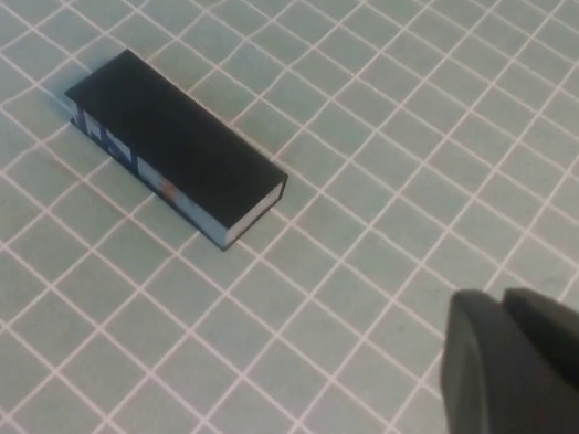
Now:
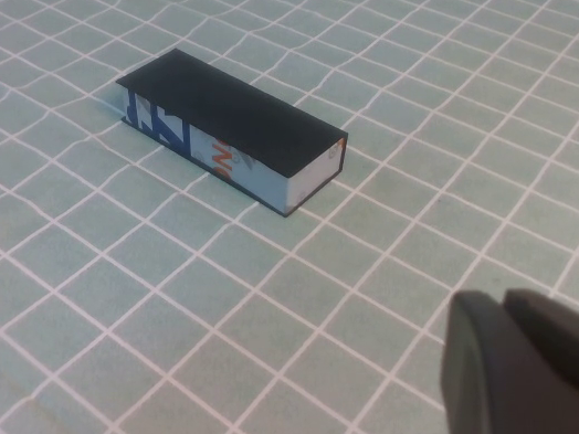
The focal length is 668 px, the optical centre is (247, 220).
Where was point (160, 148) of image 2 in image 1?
[109, 160]
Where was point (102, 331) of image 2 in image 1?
[50, 371]
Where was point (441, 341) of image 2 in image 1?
[344, 391]
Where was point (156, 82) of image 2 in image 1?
[107, 99]
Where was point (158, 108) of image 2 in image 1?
[107, 130]
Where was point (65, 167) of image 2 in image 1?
[14, 181]
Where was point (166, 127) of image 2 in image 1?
[114, 145]
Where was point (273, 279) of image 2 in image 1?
[207, 320]
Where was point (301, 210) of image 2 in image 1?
[238, 243]
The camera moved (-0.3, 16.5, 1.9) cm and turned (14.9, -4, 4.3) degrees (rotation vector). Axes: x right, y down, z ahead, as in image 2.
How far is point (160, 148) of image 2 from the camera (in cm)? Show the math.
Match in image 1: (109, 160)
Lens distortion: small
With the camera's turn undone = (109, 160) rotated by (-14.9, 4, -4.3) degrees = (158, 343)
Shift in y = 343 - 148 = 195 px
Pixels from centre = 343 - 220 = 123 px
Depth = (focal length * move down - pixels from centre * move ahead) / shift = (668 * 16.5 - 123 * 1.9) / 195 = (11022 - 233.7) / 195 = 10788.3 / 195 = 55.3 cm
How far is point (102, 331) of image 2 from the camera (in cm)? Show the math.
Match in image 1: (50, 371)
Lens distortion: small
With the camera's turn undone = (50, 371) rotated by (-14.9, 4, -4.3) degrees = (102, 579)
Shift in y = 579 - 331 = 248 px
Pixels from centre = 579 - 220 = 359 px
Depth = (focal length * move down - pixels from centre * move ahead) / shift = (668 * 16.5 - 359 * 1.9) / 248 = (11022 - 682.1) / 248 = 10339.9 / 248 = 41.7 cm
